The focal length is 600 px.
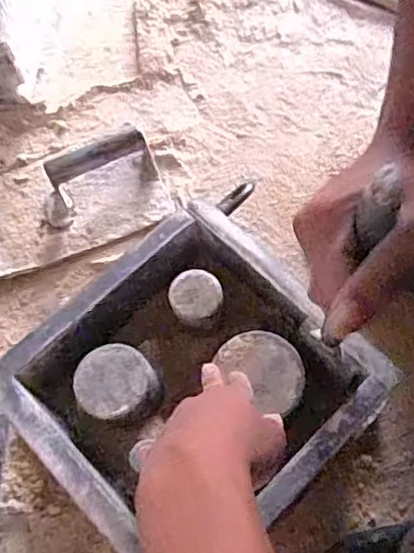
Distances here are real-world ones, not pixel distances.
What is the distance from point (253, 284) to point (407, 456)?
0.718 ft

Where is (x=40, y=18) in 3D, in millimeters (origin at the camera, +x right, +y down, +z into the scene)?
(-205, -326, 780)

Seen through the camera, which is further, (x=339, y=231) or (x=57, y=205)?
(x=57, y=205)

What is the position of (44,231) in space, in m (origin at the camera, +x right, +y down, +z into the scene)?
(-0.172, -0.049, 0.671)

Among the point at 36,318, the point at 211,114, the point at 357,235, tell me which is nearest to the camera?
the point at 357,235

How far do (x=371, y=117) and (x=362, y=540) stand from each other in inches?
18.40

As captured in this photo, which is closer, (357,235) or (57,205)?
(357,235)

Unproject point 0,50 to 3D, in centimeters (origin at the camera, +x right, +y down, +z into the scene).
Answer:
(-21.4, -24.0, 66.0)

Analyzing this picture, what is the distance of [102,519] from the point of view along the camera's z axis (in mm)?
442

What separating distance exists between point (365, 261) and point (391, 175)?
0.154ft

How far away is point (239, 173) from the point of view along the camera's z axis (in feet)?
2.258

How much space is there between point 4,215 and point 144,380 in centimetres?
30.8

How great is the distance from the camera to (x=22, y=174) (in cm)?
70.6

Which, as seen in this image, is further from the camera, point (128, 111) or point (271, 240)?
point (128, 111)

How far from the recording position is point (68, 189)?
0.681 m

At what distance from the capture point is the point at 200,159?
698 millimetres

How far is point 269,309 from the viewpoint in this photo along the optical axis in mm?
537

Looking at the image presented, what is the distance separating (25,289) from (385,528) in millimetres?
427

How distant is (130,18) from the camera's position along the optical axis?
2.607 ft

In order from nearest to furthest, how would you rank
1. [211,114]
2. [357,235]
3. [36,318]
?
1. [357,235]
2. [36,318]
3. [211,114]

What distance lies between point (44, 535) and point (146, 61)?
1.781 ft

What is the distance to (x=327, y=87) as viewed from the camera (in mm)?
728

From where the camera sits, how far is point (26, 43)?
759mm
